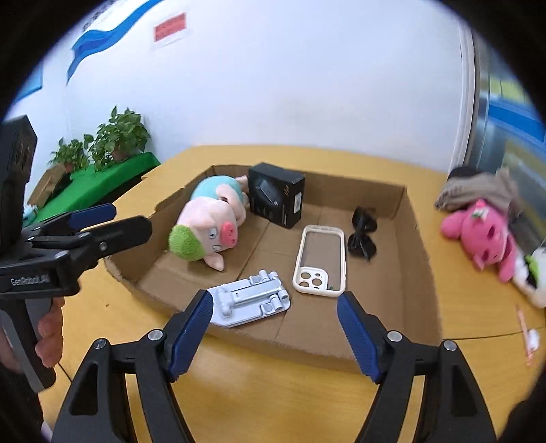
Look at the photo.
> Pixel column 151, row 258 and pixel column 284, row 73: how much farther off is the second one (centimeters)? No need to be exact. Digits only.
40
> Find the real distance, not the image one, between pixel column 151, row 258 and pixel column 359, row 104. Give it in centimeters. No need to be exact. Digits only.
97
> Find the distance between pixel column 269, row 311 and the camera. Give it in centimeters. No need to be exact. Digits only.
26
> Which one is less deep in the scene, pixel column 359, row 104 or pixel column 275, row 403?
pixel column 275, row 403
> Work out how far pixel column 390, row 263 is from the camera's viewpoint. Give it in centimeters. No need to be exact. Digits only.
32
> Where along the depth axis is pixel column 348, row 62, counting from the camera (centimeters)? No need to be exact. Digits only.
64
